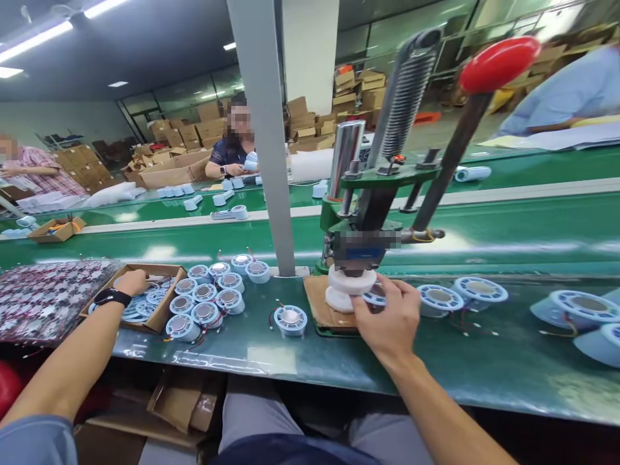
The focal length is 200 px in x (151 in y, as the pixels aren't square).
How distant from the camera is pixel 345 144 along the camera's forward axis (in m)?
0.288

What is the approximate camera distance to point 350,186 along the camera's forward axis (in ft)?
0.739

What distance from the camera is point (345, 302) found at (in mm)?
428

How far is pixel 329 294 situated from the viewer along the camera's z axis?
1.430 ft

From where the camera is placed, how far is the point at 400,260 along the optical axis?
2.050 ft

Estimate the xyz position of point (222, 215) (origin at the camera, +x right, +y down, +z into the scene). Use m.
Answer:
(-0.332, -0.090, 0.752)

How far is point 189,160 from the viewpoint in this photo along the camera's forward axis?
5.047ft

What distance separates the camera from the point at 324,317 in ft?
1.358

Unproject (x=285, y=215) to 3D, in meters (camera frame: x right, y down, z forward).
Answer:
(-0.041, -0.039, 0.359)

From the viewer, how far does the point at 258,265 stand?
1.590 ft

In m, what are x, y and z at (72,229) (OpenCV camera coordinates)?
(-1.170, -0.025, 0.678)

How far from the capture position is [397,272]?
57.7 centimetres

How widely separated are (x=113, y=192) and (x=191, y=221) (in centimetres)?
87.9
